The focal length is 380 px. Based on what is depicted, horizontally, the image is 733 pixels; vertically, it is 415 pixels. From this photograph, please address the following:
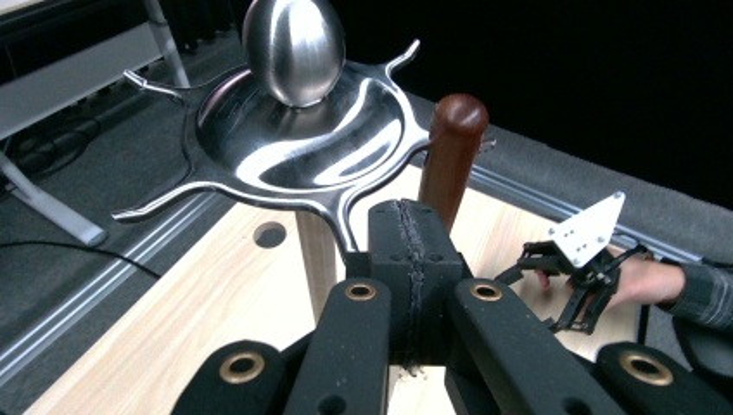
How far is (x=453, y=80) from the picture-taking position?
1.516m

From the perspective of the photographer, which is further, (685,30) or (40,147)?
(40,147)

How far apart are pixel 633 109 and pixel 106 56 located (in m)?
1.974

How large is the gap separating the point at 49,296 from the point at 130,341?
1.047 metres

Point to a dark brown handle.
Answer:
(450,147)

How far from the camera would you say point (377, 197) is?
0.630 m

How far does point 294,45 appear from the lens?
0.107 metres

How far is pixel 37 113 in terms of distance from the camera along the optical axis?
1362 millimetres

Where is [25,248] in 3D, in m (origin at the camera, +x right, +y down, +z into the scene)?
(-1.209, 0.143, 1.318)

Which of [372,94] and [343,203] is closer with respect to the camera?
[343,203]

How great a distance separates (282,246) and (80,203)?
4.355 ft

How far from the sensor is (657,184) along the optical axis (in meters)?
1.359

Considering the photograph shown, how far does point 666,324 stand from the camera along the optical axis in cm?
116.9

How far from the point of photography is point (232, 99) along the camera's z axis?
5.15 inches

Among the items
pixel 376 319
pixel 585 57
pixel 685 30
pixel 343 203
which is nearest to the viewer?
pixel 376 319

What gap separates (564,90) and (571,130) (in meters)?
0.165

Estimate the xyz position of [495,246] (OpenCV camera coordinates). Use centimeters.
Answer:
(19.8, 5.9, 57.7)

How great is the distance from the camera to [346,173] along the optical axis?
11.2cm
